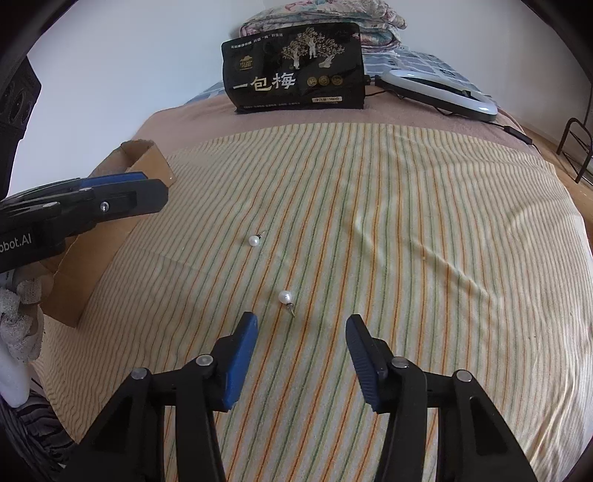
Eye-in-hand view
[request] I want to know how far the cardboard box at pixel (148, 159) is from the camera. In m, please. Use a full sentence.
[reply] From the viewpoint of this photo, the cardboard box at pixel (148, 159) is 0.207 meters away.
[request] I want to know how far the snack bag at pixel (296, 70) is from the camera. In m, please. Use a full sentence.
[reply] From the viewpoint of this photo, the snack bag at pixel (296, 70) is 0.267 meters away.
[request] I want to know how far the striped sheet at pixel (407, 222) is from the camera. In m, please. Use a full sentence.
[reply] From the viewpoint of this photo, the striped sheet at pixel (407, 222) is 0.164 meters away.
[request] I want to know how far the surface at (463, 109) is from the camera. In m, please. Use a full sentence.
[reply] From the viewpoint of this photo, the surface at (463, 109) is 0.237 meters away.
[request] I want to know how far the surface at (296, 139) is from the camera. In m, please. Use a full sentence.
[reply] From the viewpoint of this photo, the surface at (296, 139) is 0.253 meters away.
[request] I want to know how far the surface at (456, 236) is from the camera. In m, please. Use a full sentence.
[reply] From the viewpoint of this photo, the surface at (456, 236) is 0.149 meters away.
